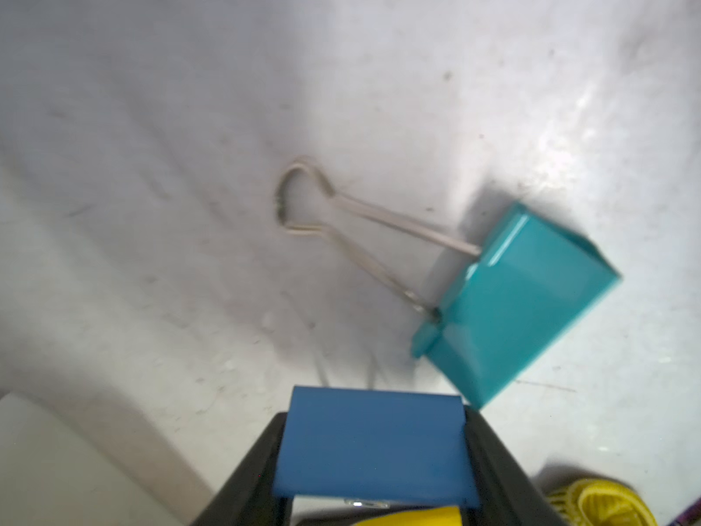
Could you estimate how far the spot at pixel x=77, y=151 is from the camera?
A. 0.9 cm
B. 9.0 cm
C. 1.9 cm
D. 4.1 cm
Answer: B
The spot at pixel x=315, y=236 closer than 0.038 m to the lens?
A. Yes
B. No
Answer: B
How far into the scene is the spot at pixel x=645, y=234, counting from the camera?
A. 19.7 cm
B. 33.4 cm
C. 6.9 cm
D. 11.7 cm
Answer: C
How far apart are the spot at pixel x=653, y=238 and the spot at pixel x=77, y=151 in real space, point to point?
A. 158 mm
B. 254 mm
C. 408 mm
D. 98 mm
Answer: A
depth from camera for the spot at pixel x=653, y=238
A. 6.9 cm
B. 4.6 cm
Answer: A
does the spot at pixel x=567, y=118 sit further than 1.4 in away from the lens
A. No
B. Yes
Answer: B
